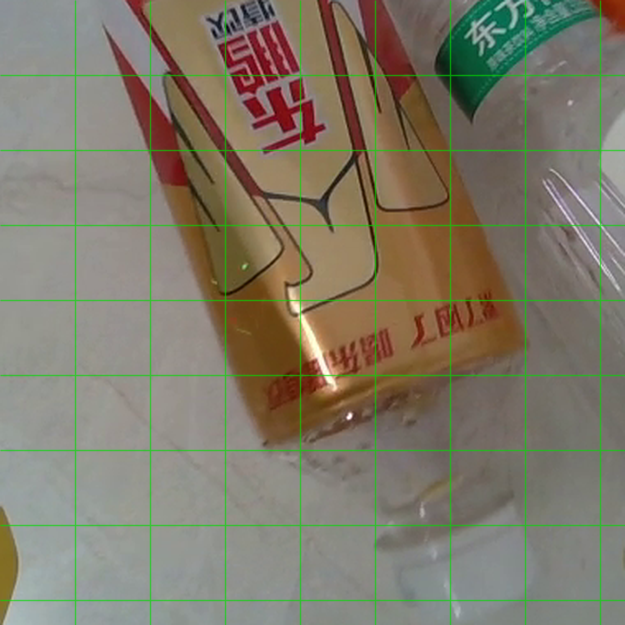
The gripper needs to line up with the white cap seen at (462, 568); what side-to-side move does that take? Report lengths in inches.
1.1 right
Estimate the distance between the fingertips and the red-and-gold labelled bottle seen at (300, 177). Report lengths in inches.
2.7
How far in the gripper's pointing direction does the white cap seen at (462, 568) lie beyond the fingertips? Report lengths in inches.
0.9
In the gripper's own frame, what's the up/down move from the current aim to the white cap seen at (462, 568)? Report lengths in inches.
1.3 down
